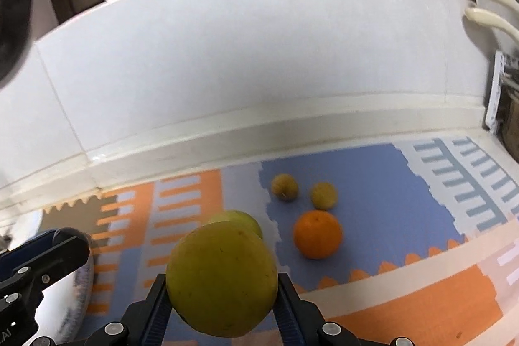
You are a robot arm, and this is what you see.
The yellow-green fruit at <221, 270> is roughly 4.5 cm across.
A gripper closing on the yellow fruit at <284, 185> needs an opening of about 2.7 cm.
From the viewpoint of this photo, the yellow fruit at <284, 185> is 24.5 cm away.
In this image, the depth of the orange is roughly 18.5 cm.
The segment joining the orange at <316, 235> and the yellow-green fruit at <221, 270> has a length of 11.7 cm.
